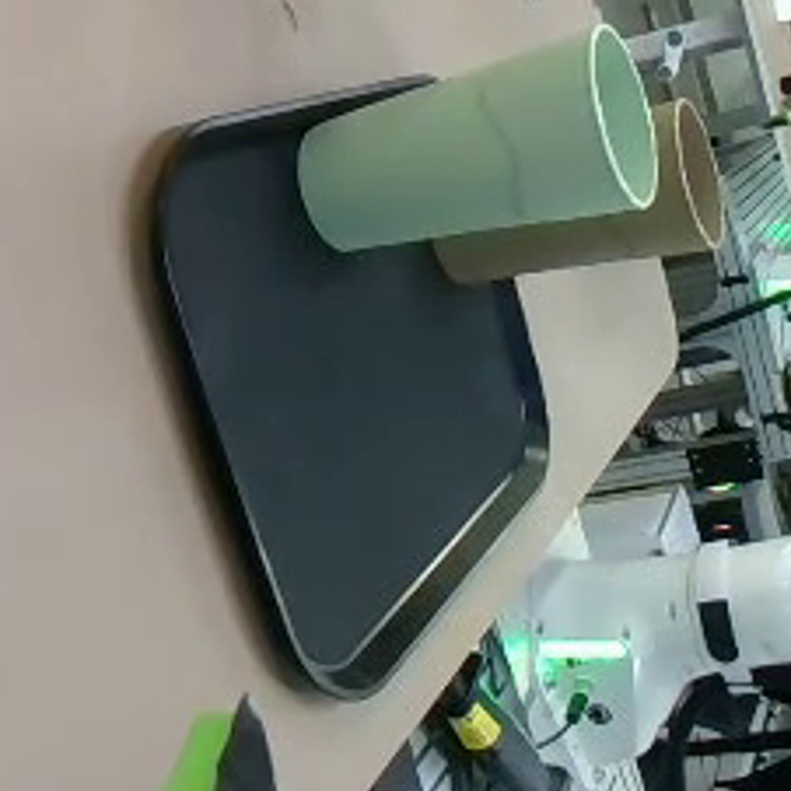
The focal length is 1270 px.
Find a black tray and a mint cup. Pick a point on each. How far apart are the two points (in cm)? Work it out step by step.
Black tray: at (358, 386), depth ≈ 61.9 cm
Mint cup: at (540, 138), depth ≈ 54.9 cm
Gap across the image ≈ 14.7 cm
Depth gap = 61.9 − 54.9 = 7.0 cm
Distance = √(gap across the image² + depth gap²) = √(14.7² + 7.0²) = 16.3 cm
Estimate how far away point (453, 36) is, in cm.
83.4
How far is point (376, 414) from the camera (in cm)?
62.8
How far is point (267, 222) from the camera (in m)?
0.573
